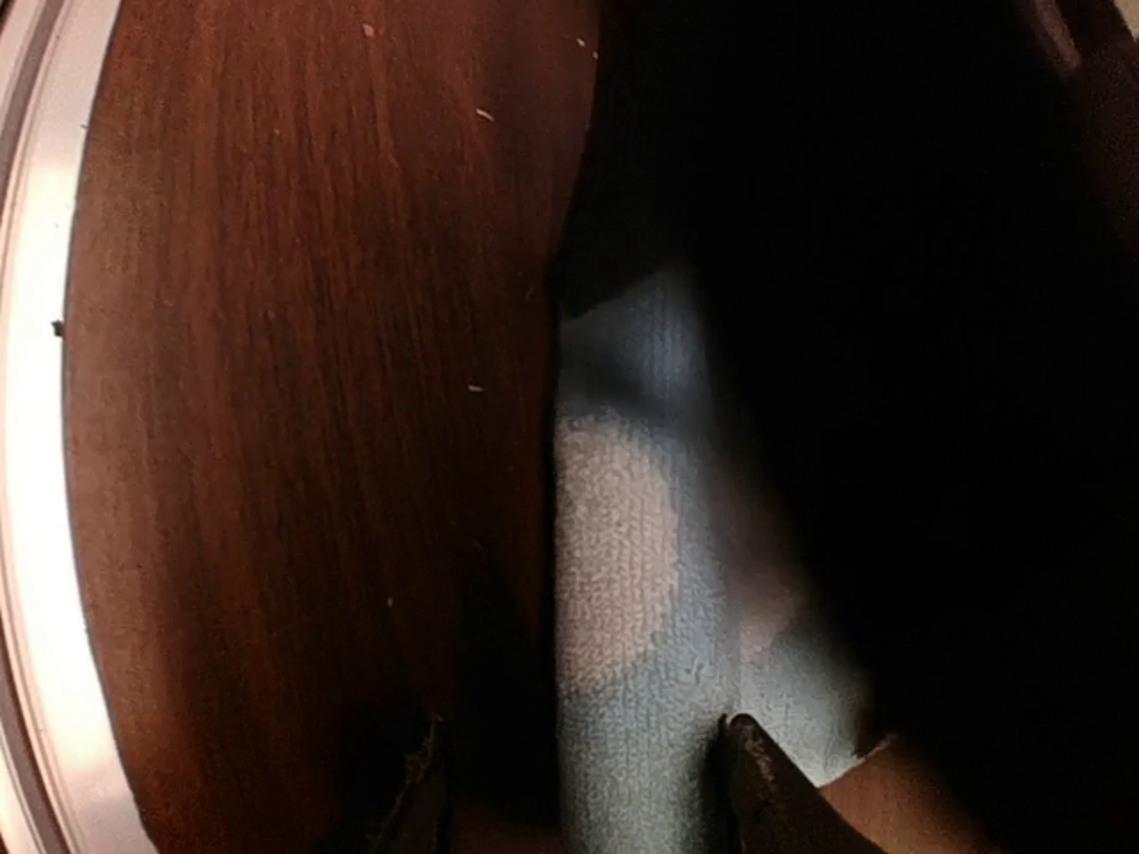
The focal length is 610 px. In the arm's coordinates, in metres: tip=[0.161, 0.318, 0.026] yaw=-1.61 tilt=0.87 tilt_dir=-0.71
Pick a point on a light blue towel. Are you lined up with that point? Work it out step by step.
Light blue towel: pixel (689, 627)
Going straight down, the gripper lands at: (588, 746)
Offset right in the picture ≈ 0.011 m
Offset up in the picture ≈ 0.020 m
Picture right, in the arm's axes = (cos(yaw), sin(yaw)) = (cos(-1.61), sin(-1.61)) = (-0.039, -0.999)
Picture up, in the arm's axes = (-sin(yaw), cos(yaw)) = (0.999, -0.039)
Move = offset right · picture right + offset up · picture up = 0.011 · (-0.039, -0.999) + 0.020 · (0.999, -0.039) = (0.020, -0.012) m
New position = tip + move = (0.161, 0.318) + (0.020, -0.012) = (0.181, 0.306) m
Length of the move = √(0.020² + (-0.012)²) = 0.023 m
Lined up (within 0.02 m)? 0.023 ≥ 0.02, so no
